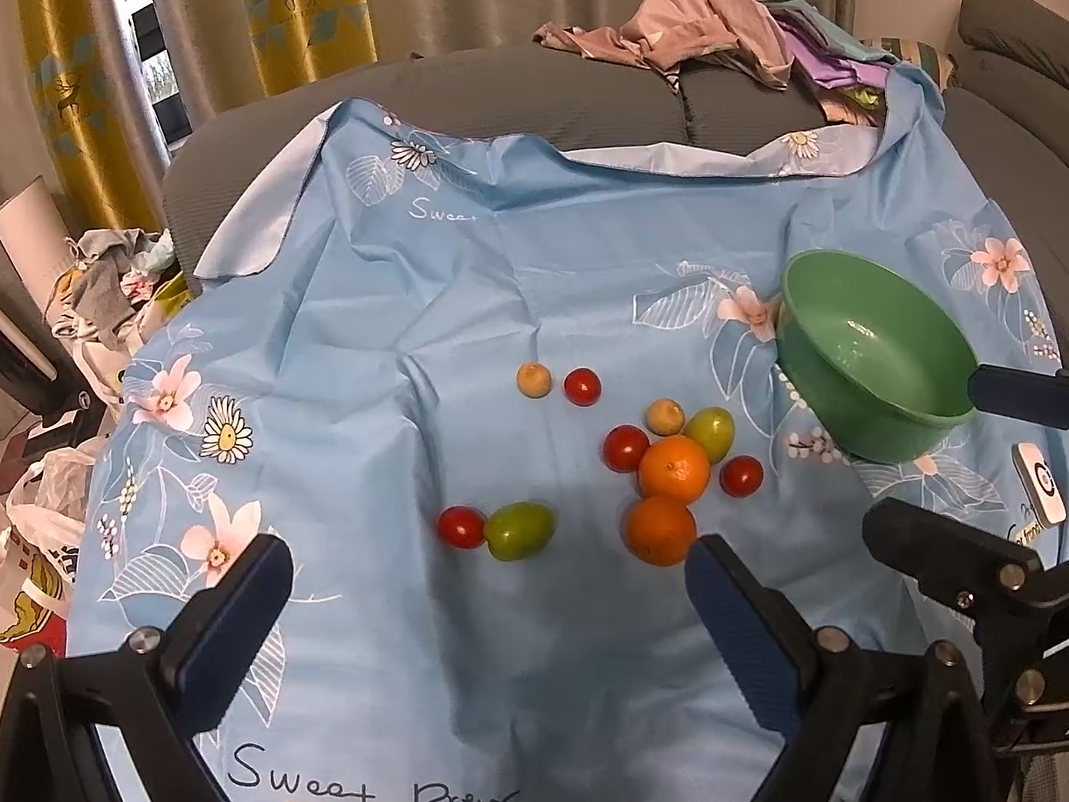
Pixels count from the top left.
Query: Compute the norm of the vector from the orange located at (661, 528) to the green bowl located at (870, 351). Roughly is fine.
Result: 31cm
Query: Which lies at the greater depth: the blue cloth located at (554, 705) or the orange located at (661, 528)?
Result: The orange
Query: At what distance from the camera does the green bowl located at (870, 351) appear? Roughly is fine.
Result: 35cm
